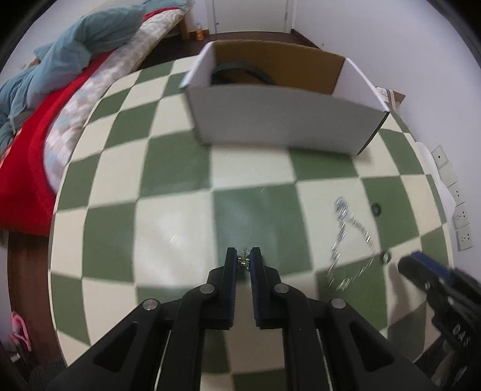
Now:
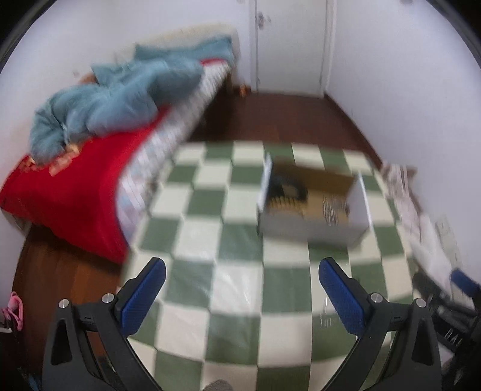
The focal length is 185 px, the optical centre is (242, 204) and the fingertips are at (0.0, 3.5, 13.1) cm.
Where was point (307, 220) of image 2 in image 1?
[277, 89]
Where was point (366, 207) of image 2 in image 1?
[371, 88]
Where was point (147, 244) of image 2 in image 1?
[62, 200]
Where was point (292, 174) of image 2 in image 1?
[249, 58]
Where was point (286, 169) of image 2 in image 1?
[238, 50]
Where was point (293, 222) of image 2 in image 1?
[254, 98]
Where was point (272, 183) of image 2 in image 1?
[217, 74]
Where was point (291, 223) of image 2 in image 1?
[251, 102]
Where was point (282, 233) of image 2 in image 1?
[242, 140]
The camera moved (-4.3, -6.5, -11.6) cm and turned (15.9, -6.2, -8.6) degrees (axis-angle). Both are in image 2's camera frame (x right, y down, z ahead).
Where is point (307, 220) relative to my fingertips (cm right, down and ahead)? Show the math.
Match in image 1: (277, 89)
Lens distortion: too large to triangulate
Depth by eye ≈ 24.6 cm
Right of the camera ≈ 9.2 cm
Down from the camera ≈ 2.3 cm
Offset = (right, down, depth) - fingertips = (9.2, 2.3, 24.6) - (0.0, 3.5, 13.1) = (9.2, -1.2, 11.5) cm
Is that point where the fingertips would close? no
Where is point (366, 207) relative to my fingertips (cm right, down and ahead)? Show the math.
Match in image 1: (371, 88)
Lens distortion: too large to triangulate
Depth by eye ≈ 25.3 cm
Right of the camera ≈ 20.4 cm
Down from the camera ≈ 0.5 cm
Offset = (right, down, depth) - fingertips = (20.4, 0.5, 25.3) - (0.0, 3.5, 13.1) = (20.4, -3.0, 12.2) cm
Is that point where the fingertips would close? no
